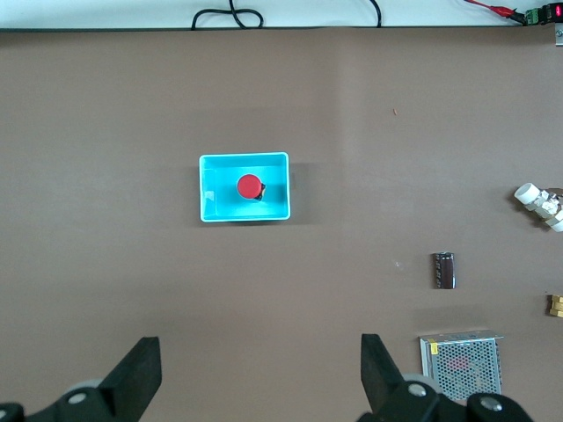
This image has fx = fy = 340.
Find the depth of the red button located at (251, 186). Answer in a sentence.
The range from the camera to the red button located at (251, 186) is 21.2 inches.
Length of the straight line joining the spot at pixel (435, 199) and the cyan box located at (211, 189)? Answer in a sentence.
The 3D distance between the spot at pixel (435, 199) and the cyan box located at (211, 189) comes to 15.8 inches.
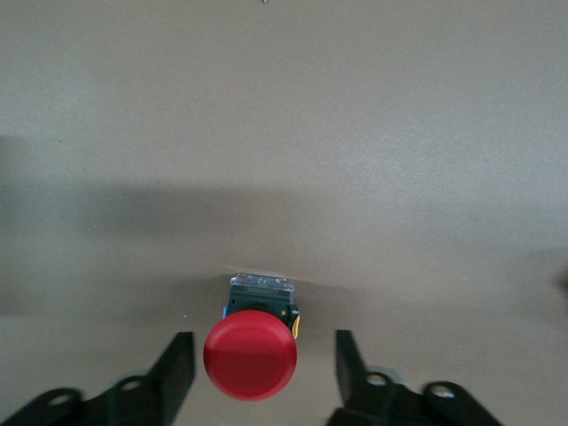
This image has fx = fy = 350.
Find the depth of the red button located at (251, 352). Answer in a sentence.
The range from the camera to the red button located at (251, 352) is 5.5 inches.
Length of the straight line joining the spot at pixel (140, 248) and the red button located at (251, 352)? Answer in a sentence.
The 3D distance between the spot at pixel (140, 248) and the red button located at (251, 352) comes to 4.4 inches.
